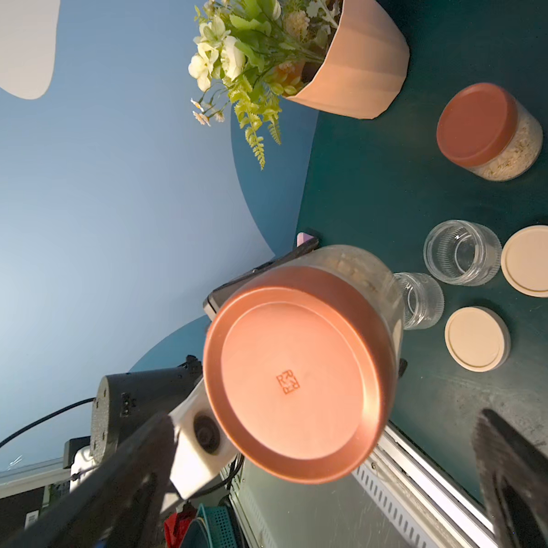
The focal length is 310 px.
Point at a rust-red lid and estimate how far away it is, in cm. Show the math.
Position in the image: (481, 115)
Endpoints: (452, 99), (503, 150)
Apparent size = √((503 − 452)² + (150 − 99)²) = 72 px
Actual size ≈ 8.1 cm
Depth = focal length × actual size / apparent size = 310 × 8.1 / 72 = 34.9 cm
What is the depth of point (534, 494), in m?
0.07
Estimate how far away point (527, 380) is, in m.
0.37
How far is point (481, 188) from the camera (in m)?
0.43
